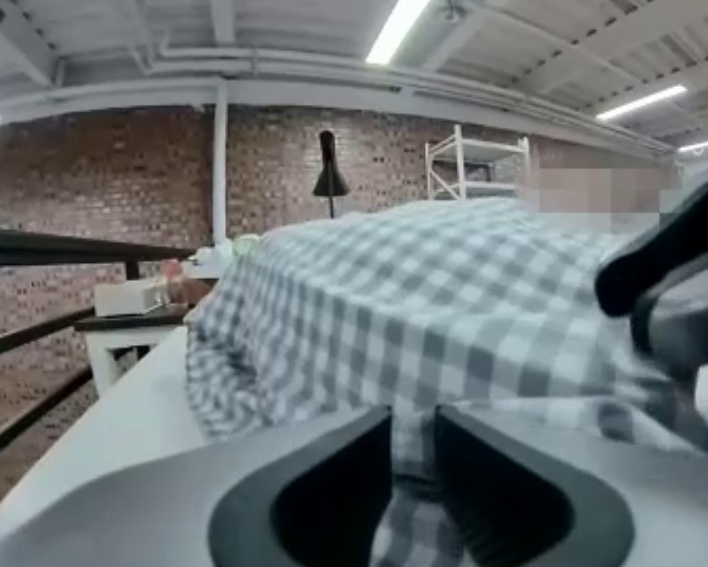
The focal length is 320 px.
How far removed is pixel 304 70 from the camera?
8.377ft

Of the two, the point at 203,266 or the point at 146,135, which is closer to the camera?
the point at 203,266

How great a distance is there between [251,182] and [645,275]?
3.139m

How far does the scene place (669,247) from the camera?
84 mm

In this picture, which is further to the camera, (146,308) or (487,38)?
(487,38)

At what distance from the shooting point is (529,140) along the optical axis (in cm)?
349.2

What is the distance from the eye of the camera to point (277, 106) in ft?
9.424

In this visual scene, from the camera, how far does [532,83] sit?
300.6 centimetres

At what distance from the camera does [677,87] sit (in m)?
1.906

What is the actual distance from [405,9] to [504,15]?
0.876m

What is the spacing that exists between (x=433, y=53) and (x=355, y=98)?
947 mm

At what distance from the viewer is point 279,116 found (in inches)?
113.56

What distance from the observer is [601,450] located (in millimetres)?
62

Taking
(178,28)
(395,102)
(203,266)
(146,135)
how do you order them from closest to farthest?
(203,266) → (178,28) → (146,135) → (395,102)

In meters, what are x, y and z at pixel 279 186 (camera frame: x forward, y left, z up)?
(2.945, 0.726, 0.909)

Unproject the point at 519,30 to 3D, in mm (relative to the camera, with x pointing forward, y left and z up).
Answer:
(2253, -1535, 2453)

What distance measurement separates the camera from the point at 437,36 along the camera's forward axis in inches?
88.67

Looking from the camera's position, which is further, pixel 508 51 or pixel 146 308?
pixel 508 51

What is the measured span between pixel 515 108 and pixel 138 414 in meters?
4.435

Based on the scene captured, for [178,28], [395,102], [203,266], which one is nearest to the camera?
[203,266]

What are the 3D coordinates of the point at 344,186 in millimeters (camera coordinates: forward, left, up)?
(1089, 38, 340)

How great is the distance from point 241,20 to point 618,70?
381.2cm

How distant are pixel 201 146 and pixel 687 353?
132.24 inches
